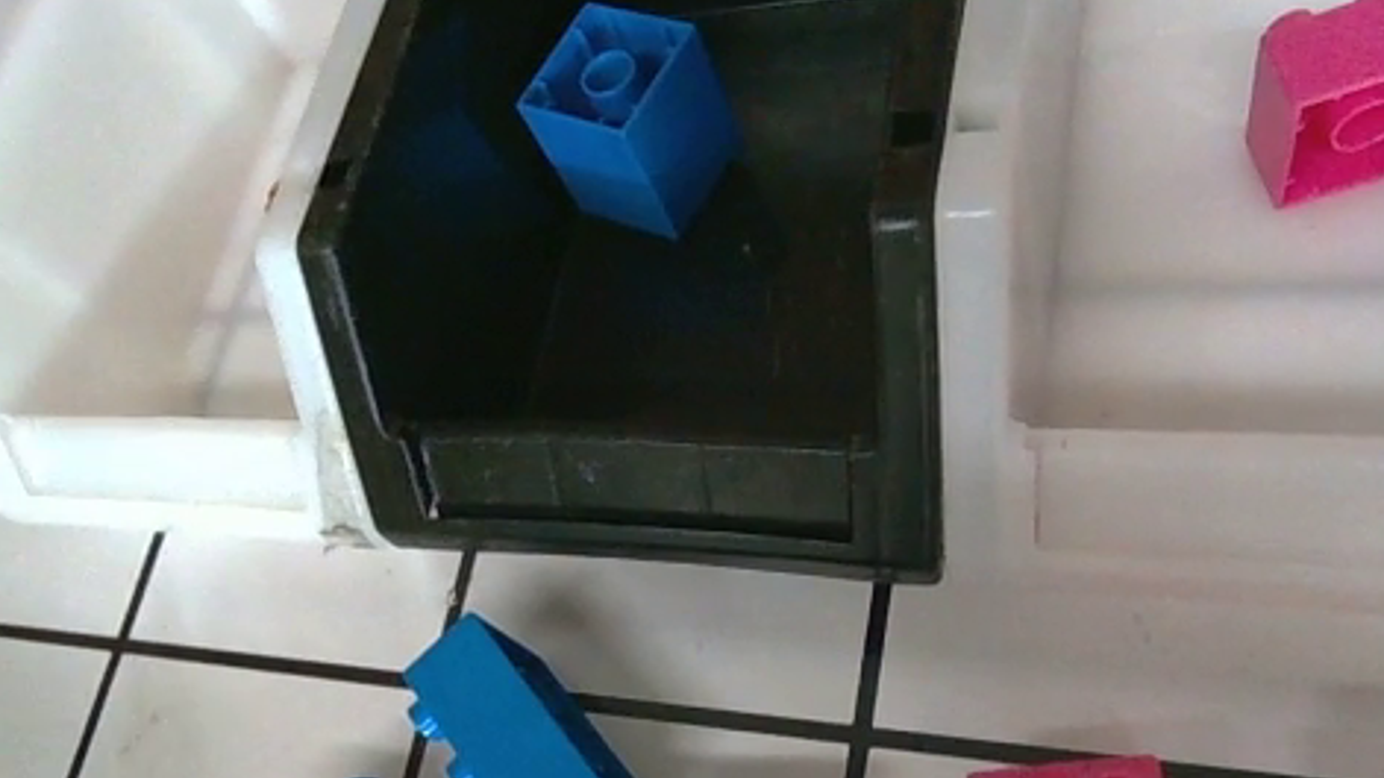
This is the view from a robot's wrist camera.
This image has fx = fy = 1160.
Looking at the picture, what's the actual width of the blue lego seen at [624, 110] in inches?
About 1.9 inches across.
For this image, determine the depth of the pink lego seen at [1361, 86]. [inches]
8.2 inches, roughly.
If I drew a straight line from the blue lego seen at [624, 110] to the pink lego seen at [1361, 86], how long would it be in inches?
The distance is about 5.7 inches.
